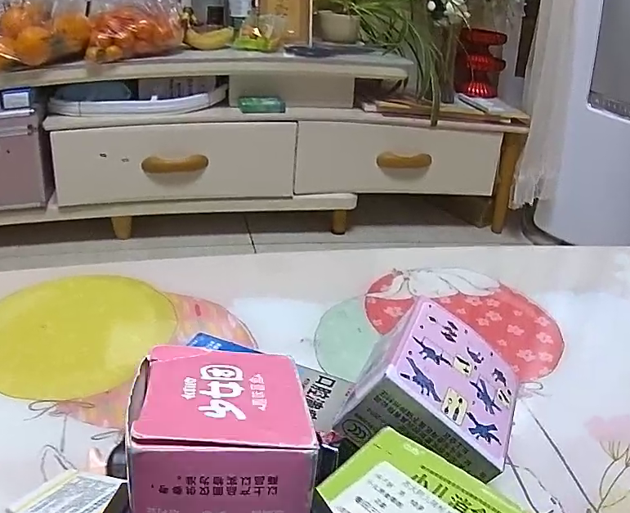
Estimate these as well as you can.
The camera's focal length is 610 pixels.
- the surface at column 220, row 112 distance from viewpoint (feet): 4.7
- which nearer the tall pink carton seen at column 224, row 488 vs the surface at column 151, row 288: tall pink carton seen at column 224, row 488
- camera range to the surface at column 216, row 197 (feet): 4.9
